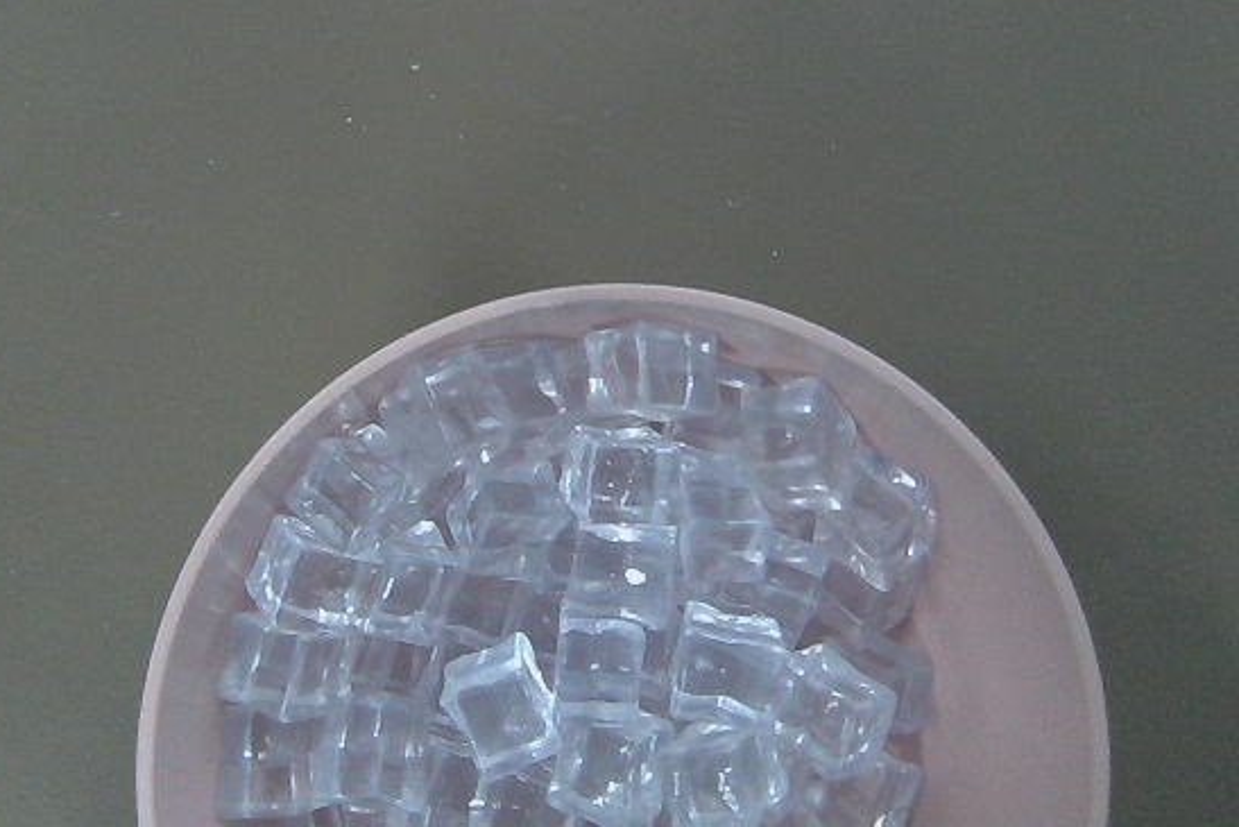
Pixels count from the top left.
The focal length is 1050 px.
Q1. Can I get the width of the ice at (497, 696) (inches)?
A1. 0.9 inches

Q2. Taking depth into account, what's the distance between the ice at (497, 696) and the pink bowl at (1015, 737) (inches)?
A2. 4.7 inches

